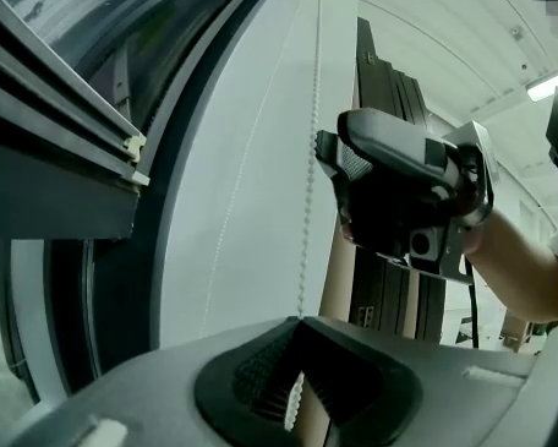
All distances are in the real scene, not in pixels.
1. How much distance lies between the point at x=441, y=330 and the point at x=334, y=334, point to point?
71.2 cm
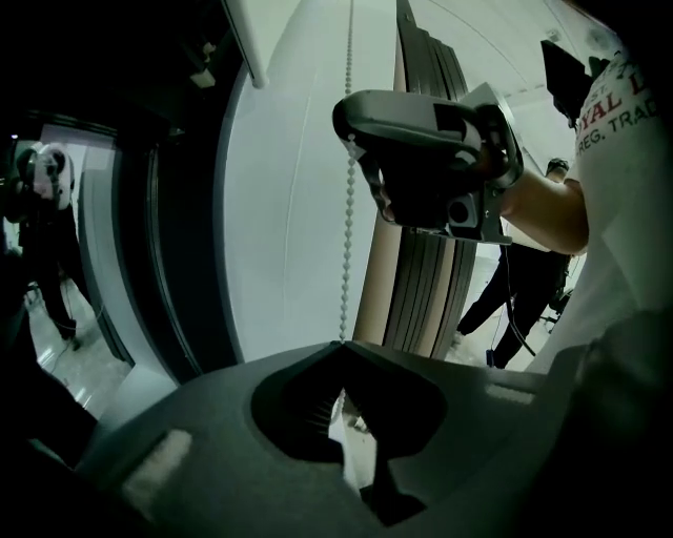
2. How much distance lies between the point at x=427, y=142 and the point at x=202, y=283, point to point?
33.1 cm
